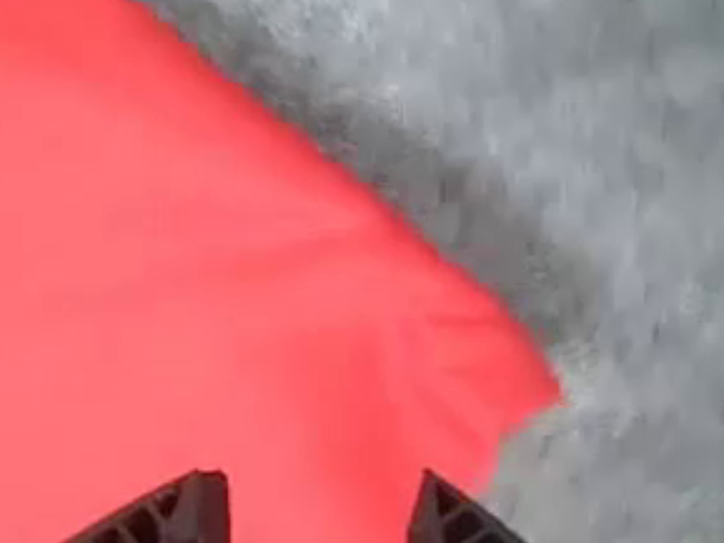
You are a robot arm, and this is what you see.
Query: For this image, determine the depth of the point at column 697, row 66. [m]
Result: About 0.225 metres
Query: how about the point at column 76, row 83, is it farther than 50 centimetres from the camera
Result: Nope
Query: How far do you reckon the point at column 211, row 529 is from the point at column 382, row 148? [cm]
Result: About 11.9 centimetres
